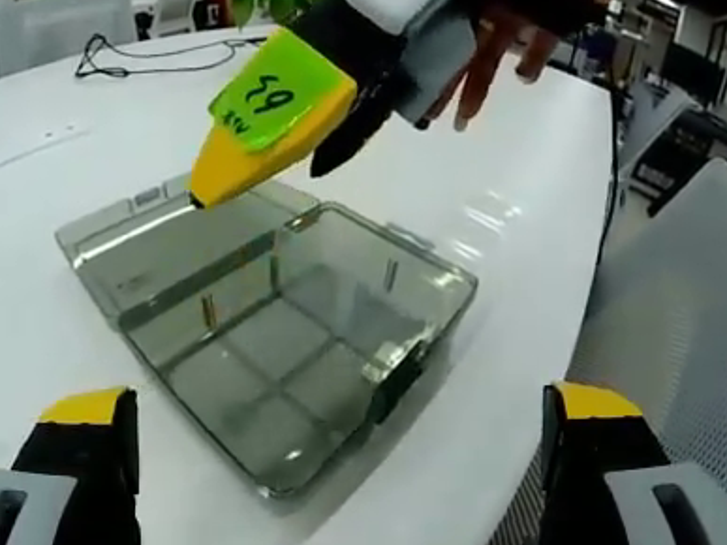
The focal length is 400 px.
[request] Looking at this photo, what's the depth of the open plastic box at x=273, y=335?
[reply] 22.9 cm
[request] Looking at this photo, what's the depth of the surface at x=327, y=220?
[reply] 26.3 cm
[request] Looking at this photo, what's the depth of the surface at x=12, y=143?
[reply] 34.9 cm
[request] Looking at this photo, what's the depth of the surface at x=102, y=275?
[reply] 20.1 cm
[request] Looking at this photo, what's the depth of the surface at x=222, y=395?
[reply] 19.2 cm
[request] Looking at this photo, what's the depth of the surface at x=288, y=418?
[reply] 19.1 cm
